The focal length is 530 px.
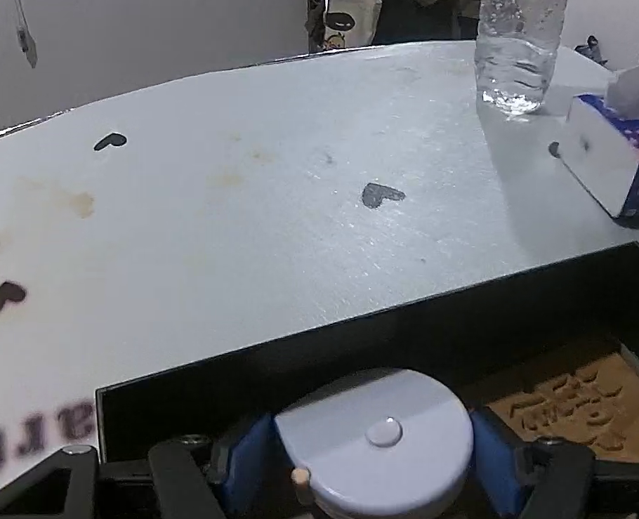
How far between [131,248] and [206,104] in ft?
0.610

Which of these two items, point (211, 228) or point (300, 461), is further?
point (211, 228)

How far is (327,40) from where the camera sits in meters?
1.022

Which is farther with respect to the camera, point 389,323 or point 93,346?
point 93,346

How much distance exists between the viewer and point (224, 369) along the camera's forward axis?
0.469ft

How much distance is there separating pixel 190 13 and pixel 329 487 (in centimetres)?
100.2

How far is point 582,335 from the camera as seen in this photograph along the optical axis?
0.631 ft

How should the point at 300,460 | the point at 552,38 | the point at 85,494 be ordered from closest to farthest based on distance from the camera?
1. the point at 85,494
2. the point at 300,460
3. the point at 552,38

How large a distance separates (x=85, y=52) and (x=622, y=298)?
100.3cm

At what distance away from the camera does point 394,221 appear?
0.961 feet

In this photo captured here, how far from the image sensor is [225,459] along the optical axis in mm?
102

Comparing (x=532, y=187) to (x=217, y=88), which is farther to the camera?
(x=217, y=88)

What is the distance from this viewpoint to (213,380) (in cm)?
14.4

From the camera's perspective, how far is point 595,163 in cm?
30.1

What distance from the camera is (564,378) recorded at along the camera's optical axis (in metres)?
0.180

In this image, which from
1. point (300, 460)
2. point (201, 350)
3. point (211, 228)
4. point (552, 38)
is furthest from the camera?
point (552, 38)

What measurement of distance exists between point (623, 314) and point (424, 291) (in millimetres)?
97

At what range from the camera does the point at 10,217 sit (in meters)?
0.316

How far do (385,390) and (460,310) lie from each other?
35 millimetres

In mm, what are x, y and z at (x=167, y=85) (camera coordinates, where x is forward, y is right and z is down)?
(459, -144, -163)

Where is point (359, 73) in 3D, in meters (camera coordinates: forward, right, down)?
(0.463, 0.034, -0.172)

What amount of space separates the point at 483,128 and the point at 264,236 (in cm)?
19.9

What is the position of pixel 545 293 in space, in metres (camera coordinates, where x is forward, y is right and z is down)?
(0.169, 0.078, 0.011)
